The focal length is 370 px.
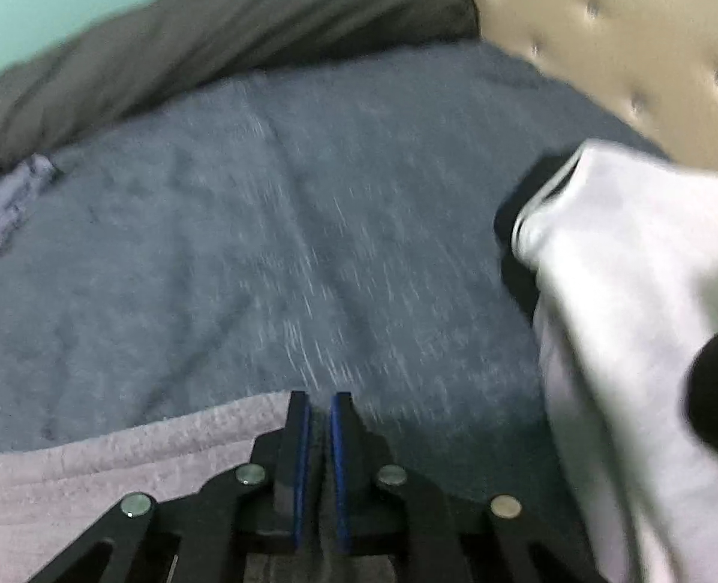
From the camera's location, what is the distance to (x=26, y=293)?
0.804 ft

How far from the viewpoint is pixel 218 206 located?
0.979ft

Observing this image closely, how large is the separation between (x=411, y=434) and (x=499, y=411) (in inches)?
1.88

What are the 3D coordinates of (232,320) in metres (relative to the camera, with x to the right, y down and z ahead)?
(-0.078, 0.018, 0.220)

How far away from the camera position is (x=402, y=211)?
273 millimetres

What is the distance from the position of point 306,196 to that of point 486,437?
0.729 feet

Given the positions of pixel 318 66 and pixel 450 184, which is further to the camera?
pixel 318 66

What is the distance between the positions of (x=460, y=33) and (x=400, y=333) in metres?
0.552

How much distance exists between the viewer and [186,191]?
319 mm

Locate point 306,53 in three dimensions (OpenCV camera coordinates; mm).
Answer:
(-70, -363, 474)

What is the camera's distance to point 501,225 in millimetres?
200

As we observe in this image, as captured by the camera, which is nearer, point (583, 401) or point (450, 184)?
point (583, 401)

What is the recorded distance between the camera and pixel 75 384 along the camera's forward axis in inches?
7.42

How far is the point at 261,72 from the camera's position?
0.477m

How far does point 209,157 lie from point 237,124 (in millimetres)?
71

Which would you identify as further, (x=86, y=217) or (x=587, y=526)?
(x=86, y=217)

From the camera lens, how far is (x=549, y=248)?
0.488 feet

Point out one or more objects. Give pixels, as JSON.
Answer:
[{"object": "white garment", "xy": [649, 317]}]
